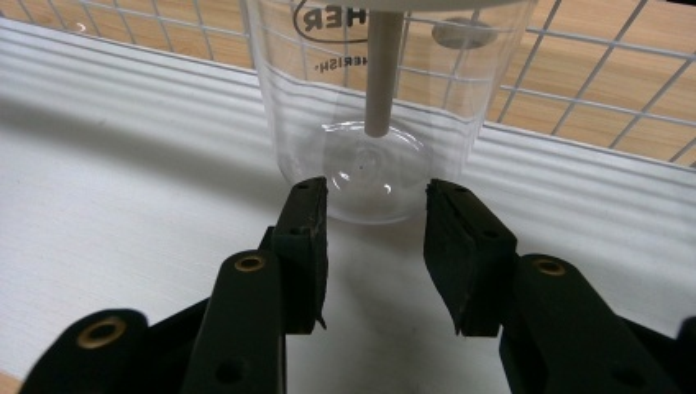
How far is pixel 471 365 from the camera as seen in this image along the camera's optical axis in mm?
105

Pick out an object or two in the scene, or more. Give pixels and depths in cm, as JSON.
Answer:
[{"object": "pale rod", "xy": [381, 74], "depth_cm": 7.5}]

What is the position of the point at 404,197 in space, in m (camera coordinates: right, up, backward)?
(0.018, 0.000, -0.110)

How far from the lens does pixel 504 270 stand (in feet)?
0.23

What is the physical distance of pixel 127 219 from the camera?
0.436 feet

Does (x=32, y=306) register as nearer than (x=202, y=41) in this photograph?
Yes

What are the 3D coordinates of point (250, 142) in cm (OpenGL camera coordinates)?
(-4.2, 2.4, -15.5)

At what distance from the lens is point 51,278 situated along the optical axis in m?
0.12

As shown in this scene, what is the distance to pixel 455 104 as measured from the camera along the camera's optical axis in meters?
0.08

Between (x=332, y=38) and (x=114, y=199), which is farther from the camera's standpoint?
(x=114, y=199)

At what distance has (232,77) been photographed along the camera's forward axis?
7.11 inches

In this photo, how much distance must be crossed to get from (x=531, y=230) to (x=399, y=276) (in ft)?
0.18

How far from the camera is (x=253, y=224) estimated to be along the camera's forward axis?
0.433 ft

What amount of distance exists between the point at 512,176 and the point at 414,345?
0.08 m

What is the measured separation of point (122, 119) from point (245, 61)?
0.08m

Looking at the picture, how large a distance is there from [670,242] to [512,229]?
0.06 metres

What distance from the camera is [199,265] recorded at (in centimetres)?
12.3

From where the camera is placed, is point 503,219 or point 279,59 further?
point 503,219
